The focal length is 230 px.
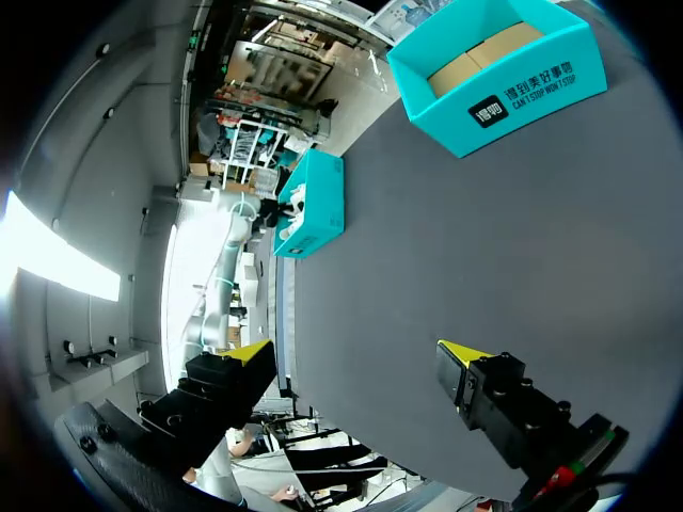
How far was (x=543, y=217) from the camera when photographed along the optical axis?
0.234 m

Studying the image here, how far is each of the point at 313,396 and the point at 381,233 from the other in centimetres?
71.2

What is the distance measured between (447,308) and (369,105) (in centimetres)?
263.3

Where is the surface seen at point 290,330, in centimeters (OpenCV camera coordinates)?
(-32.9, 33.9, 105.8)

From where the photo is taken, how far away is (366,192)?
0.619 m

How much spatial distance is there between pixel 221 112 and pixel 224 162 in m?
1.230

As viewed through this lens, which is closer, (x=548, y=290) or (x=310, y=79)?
(x=548, y=290)

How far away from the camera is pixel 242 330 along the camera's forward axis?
4055 millimetres

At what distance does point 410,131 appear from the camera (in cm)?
48.7

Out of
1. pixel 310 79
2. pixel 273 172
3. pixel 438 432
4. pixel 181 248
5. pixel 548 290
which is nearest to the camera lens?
pixel 548 290

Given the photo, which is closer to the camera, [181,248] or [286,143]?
[286,143]

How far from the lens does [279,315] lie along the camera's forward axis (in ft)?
4.465

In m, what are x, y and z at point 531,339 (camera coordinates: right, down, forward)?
(0.249, 0.109, 0.231)

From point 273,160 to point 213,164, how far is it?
141.9cm

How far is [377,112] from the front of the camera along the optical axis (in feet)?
6.621

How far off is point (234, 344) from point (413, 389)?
455.9 centimetres

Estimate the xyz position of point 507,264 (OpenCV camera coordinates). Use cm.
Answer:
(22.8, 0.2, 28.3)

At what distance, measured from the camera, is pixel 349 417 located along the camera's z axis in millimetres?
568

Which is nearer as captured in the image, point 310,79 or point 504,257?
point 504,257

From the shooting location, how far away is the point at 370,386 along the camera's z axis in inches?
20.03

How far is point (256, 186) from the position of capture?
2.770m

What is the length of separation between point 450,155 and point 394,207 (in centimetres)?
18.5

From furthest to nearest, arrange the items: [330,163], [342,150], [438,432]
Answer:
[342,150] > [330,163] > [438,432]
